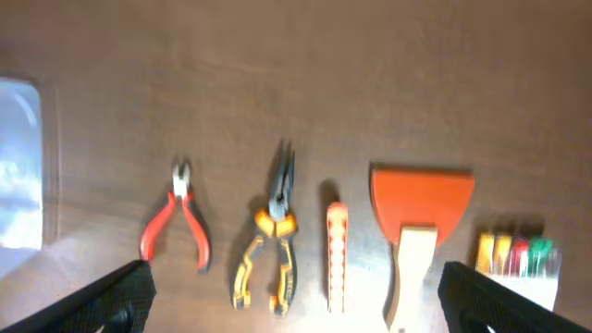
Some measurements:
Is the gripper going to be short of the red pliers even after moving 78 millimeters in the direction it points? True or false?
true
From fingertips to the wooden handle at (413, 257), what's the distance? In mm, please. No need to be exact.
The fingertips are 228 millimeters from the wooden handle at (413, 257).
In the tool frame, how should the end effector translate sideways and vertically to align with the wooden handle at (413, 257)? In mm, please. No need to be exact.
To center the wooden handle at (413, 257) on the tool axis, the gripper moves 114 millimeters right and 127 millimeters down.
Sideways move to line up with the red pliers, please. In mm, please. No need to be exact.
104 millimeters left, roughly.
